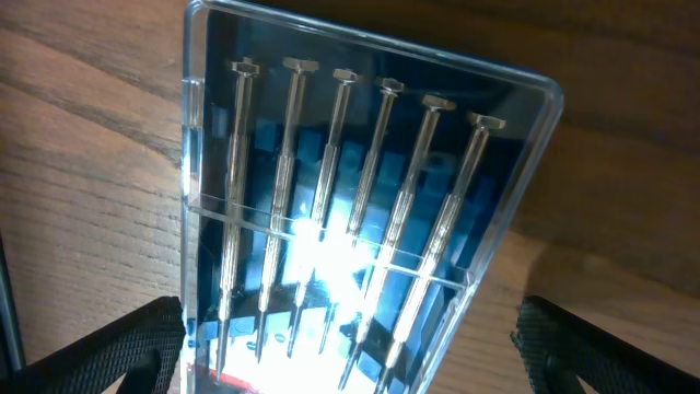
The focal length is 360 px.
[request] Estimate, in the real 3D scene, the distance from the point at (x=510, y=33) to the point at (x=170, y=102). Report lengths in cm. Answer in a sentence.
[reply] The actual distance between the point at (x=510, y=33) and the point at (x=170, y=102) is close to 8.2 centimetres.
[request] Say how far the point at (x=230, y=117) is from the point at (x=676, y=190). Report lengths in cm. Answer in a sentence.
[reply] A straight line from the point at (x=230, y=117) to the point at (x=676, y=190) would be 10.7 centimetres long.
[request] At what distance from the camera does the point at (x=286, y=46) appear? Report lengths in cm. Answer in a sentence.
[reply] By my estimate, the point at (x=286, y=46) is 7.7 centimetres from the camera.
